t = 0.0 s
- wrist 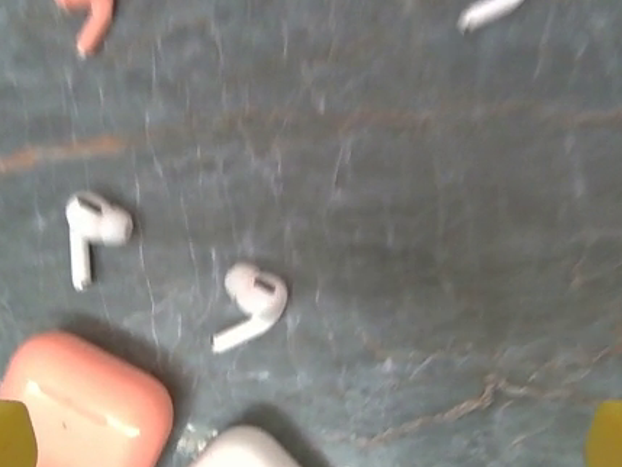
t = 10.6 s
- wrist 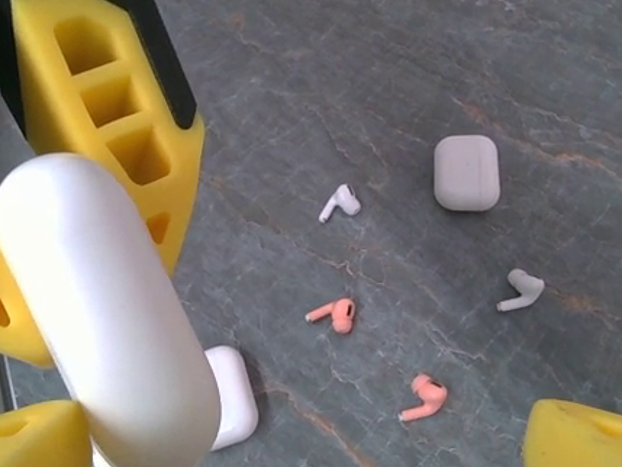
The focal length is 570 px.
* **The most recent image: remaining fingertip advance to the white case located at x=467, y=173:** 11.8 inches
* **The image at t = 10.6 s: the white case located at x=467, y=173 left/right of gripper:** right
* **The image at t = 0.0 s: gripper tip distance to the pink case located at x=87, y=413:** 4.6 inches
